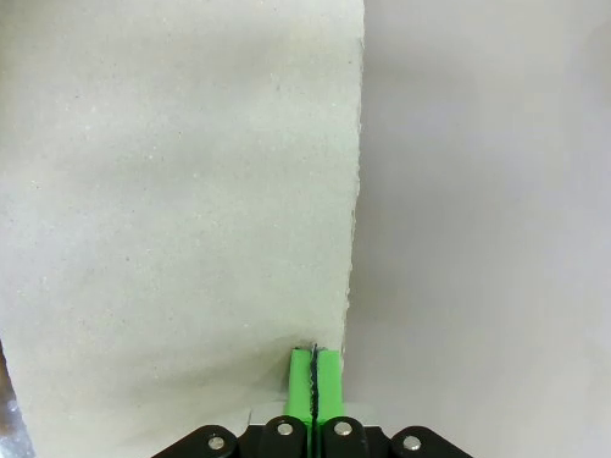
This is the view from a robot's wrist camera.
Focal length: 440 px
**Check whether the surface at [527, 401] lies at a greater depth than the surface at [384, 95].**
yes

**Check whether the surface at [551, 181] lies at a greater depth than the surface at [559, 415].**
no

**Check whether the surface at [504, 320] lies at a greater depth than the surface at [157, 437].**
yes

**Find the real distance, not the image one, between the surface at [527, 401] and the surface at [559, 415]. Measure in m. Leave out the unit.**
0.035

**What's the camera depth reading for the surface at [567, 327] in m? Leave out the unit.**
0.227

